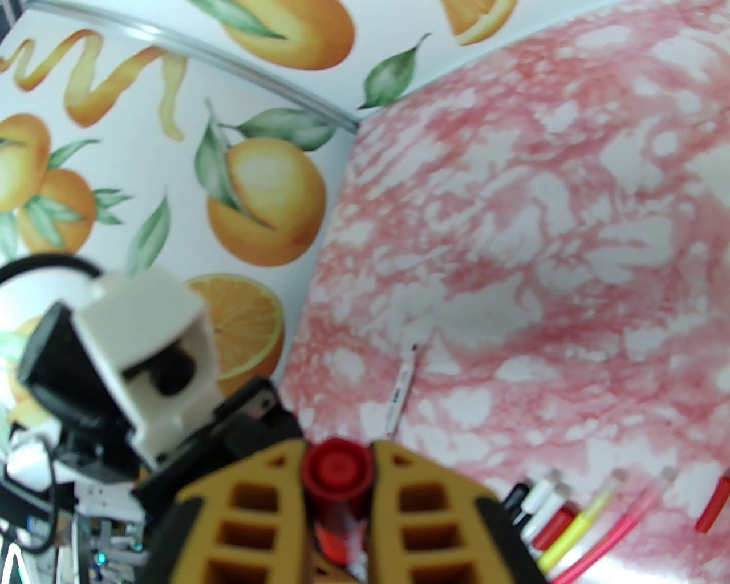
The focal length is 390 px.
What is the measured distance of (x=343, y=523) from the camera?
0.250 feet

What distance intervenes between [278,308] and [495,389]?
558 mm

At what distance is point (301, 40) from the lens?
1.991 ft

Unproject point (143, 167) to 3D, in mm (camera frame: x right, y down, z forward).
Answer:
(-394, -212, 652)

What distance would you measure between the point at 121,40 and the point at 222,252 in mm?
549

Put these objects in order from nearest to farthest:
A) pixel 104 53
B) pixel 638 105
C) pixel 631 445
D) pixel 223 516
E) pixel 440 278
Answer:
pixel 223 516
pixel 631 445
pixel 638 105
pixel 440 278
pixel 104 53

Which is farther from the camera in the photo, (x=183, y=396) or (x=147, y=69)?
(x=147, y=69)

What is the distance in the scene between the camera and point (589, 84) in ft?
0.981

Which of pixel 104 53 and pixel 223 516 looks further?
pixel 104 53

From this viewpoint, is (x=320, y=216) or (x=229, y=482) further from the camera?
(x=320, y=216)

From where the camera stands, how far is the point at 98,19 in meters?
0.534

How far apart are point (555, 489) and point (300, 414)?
0.457m

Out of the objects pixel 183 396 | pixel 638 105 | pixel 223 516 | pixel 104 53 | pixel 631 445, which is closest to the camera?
pixel 223 516

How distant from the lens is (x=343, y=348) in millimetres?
560

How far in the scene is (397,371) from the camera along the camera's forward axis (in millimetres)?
444

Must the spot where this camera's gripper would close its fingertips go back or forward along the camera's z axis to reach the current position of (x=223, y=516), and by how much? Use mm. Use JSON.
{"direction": "back", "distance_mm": 35}

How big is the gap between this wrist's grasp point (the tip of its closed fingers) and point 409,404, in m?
0.339

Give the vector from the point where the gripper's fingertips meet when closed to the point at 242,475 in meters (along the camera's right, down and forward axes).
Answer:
(-0.023, -0.007, -0.021)

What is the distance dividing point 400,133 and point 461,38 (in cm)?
20.6

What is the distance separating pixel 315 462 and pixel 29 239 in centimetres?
77.0

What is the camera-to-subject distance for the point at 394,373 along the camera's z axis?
44.7 cm

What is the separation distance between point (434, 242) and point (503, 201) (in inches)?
4.30

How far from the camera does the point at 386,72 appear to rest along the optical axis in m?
0.644

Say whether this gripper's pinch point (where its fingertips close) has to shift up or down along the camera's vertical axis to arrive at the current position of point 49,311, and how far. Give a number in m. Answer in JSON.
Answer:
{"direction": "up", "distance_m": 0.028}

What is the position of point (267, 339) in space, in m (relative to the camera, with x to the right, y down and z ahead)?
(-0.159, 0.135, 0.792)

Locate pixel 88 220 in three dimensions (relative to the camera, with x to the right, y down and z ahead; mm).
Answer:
(-491, -105, 602)

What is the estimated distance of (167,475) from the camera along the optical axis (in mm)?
136
